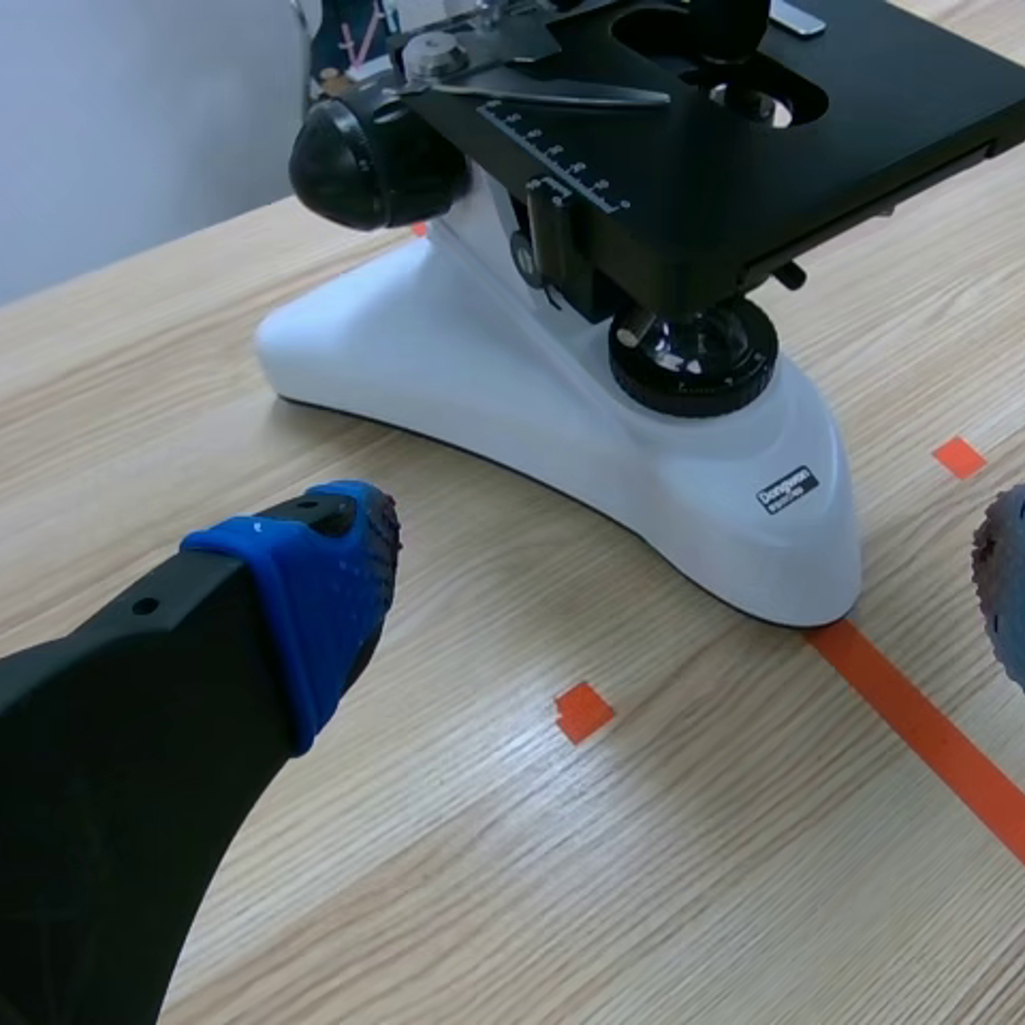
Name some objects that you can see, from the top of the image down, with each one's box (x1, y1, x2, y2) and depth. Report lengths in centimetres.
orange tape square: [933, 436, 987, 480], 39.5 cm
orange tape square: [555, 683, 615, 743], 32.2 cm

